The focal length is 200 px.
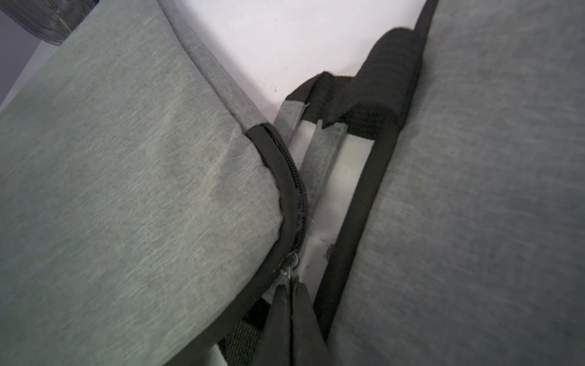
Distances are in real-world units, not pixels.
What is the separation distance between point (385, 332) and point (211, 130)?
0.409ft

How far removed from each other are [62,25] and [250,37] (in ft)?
0.99

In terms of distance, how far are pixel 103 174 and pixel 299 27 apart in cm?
17.0

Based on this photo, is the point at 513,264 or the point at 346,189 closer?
the point at 513,264

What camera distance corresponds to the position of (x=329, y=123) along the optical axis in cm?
11.1

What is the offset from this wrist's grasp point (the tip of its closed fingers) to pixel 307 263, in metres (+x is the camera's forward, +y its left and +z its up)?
(0.016, -0.009, 0.009)

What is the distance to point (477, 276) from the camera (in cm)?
7.7

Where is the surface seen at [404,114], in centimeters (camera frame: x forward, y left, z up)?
(9.2, -5.2, 2.8)

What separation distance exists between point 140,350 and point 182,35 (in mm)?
199

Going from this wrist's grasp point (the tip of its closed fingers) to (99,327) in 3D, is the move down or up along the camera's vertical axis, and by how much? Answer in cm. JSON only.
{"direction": "down", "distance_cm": 2.2}

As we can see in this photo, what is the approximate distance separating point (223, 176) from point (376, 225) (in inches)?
3.08

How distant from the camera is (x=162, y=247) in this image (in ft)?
0.35

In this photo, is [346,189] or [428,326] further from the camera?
[346,189]

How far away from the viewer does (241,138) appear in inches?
4.50

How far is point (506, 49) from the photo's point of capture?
0.279 ft

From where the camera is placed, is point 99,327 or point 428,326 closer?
point 428,326

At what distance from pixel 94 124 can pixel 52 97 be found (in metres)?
0.06

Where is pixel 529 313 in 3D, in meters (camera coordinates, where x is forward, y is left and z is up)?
(0.067, -0.079, -0.040)

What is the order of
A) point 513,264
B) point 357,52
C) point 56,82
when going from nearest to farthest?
1. point 513,264
2. point 357,52
3. point 56,82

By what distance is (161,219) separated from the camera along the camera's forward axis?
111mm

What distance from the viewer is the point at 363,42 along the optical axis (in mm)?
136

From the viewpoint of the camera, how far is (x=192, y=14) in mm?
190

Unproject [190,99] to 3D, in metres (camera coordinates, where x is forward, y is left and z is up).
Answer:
(0.127, 0.061, 0.047)

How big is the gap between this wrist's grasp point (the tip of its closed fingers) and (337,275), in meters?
0.03

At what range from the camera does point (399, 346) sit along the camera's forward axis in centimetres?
8.2

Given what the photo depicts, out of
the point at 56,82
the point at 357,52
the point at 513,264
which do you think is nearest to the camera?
the point at 513,264

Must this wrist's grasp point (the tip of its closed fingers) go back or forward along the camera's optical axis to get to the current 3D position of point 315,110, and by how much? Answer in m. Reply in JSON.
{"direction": "forward", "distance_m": 0.028}
